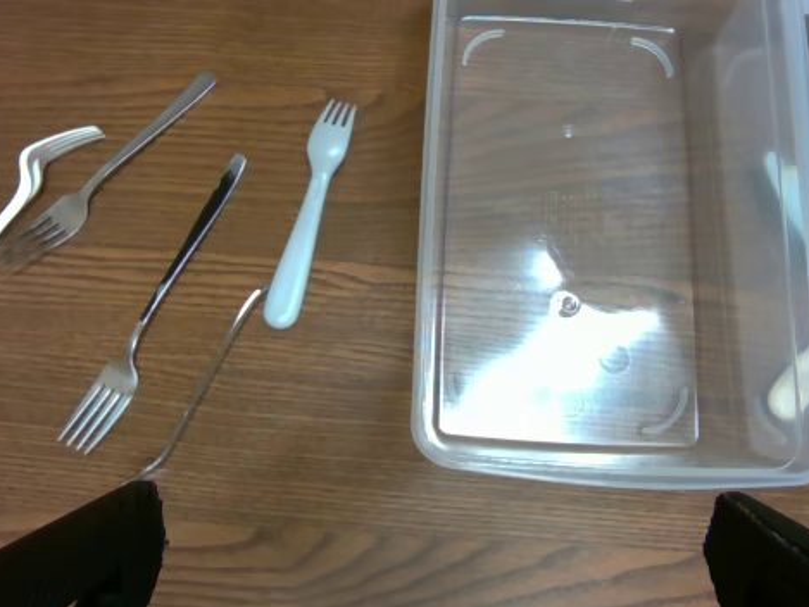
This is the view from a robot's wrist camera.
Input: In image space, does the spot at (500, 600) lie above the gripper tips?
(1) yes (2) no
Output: (2) no
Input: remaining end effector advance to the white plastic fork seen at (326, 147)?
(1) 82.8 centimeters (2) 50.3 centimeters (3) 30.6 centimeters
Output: (3) 30.6 centimeters
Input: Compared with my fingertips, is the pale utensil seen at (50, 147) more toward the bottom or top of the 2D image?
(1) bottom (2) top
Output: (2) top
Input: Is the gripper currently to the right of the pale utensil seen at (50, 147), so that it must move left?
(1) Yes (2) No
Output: (1) Yes
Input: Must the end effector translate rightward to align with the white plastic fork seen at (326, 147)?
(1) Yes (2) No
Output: (2) No
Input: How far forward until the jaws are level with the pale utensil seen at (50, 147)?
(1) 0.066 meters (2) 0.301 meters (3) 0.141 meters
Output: (2) 0.301 meters
